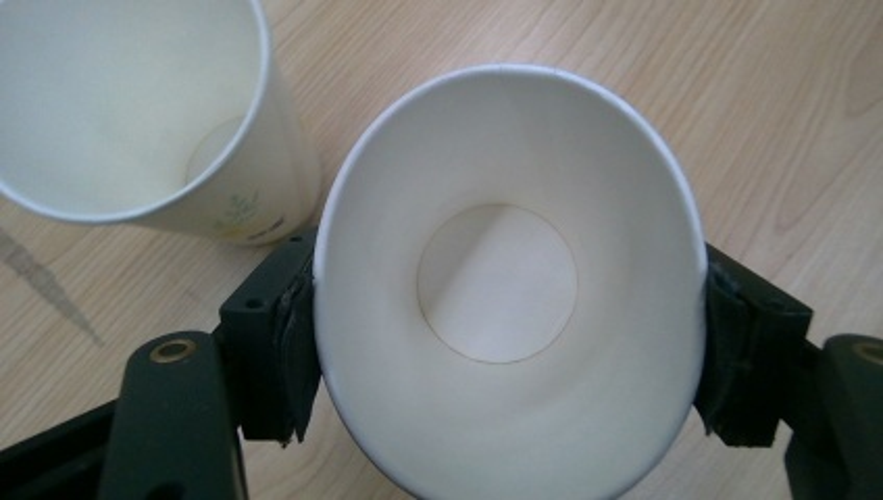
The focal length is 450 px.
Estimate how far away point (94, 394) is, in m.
0.165
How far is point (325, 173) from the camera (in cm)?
18.0
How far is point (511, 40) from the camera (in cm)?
18.9
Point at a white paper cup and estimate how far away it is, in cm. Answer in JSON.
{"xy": [511, 292], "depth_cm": 14.1}
